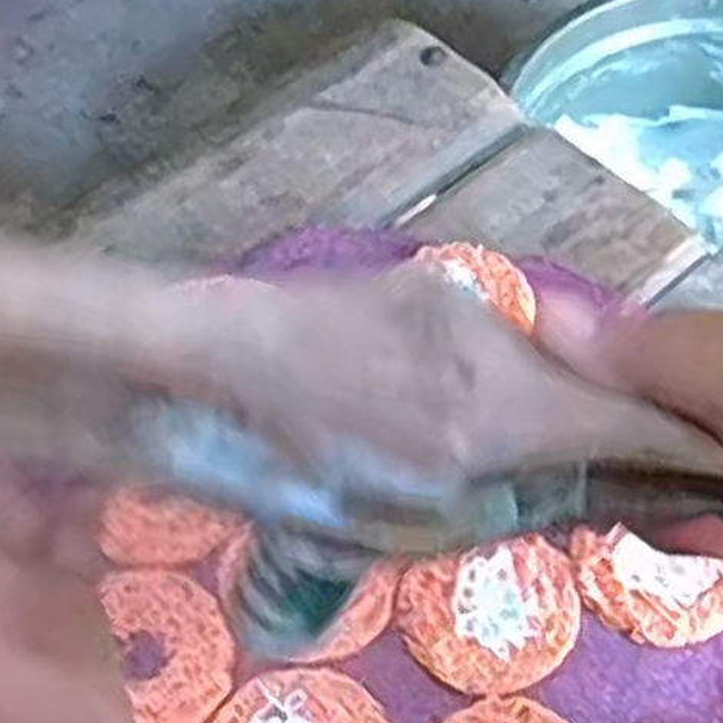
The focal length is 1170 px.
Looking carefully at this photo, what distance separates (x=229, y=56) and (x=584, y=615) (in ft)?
2.779

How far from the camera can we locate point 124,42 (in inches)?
49.08

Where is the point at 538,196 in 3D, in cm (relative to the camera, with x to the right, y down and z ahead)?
(10.1, -9.4, 66.0)

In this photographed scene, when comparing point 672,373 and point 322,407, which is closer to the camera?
point 322,407

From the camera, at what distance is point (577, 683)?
507 mm

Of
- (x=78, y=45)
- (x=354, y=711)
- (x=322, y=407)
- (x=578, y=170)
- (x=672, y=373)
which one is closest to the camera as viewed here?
(x=322, y=407)

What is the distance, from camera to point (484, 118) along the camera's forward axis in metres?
0.699

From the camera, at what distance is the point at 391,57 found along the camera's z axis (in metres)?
0.724

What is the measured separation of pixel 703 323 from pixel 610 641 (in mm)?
258

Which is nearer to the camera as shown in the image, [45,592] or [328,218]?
[45,592]

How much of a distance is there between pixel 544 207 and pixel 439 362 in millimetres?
393

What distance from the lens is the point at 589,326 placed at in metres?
0.298

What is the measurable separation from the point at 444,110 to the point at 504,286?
138 millimetres

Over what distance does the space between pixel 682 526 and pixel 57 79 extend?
3.350 feet

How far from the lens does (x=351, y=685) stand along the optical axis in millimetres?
517

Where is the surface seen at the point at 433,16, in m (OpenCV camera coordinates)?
(0.077, -0.362, 1.225)

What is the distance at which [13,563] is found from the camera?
31.7 cm

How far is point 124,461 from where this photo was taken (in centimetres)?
27.9

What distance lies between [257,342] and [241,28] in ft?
3.404

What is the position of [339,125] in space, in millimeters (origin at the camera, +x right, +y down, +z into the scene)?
(-12, -139, 698)

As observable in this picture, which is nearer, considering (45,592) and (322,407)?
(322,407)

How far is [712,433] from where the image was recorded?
0.304m

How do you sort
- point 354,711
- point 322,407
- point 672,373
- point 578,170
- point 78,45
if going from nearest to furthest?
point 322,407
point 672,373
point 354,711
point 578,170
point 78,45
